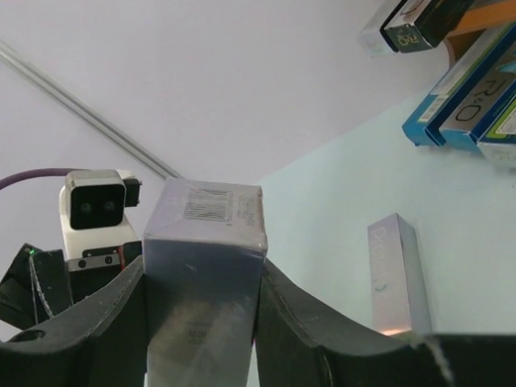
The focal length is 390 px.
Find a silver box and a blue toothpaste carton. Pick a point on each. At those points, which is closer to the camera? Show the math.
Silver box: pixel (399, 298), depth ≈ 41.1 cm
Blue toothpaste carton: pixel (421, 128), depth ≈ 49.8 cm
Comparison: 41.1 < 49.8
Closer to the camera: silver box
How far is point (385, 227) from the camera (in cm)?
48.8
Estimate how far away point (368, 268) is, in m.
0.52
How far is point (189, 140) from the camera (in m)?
0.97
